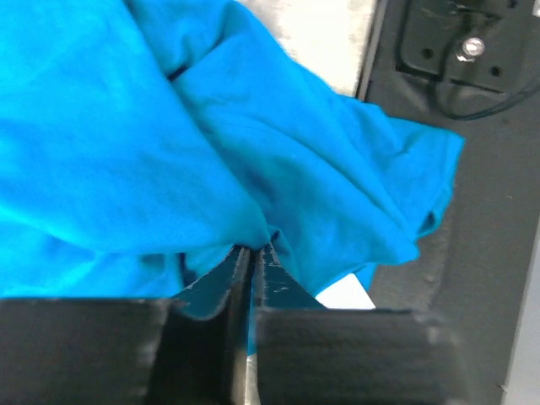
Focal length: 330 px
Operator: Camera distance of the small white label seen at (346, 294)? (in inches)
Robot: 6.6 inches
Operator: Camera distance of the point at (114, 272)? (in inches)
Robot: 5.7 inches
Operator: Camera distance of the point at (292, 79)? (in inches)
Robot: 6.5 inches
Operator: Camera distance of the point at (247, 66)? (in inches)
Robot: 6.7 inches
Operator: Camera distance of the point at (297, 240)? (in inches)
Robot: 6.3 inches
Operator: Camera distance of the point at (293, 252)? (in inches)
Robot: 6.2 inches
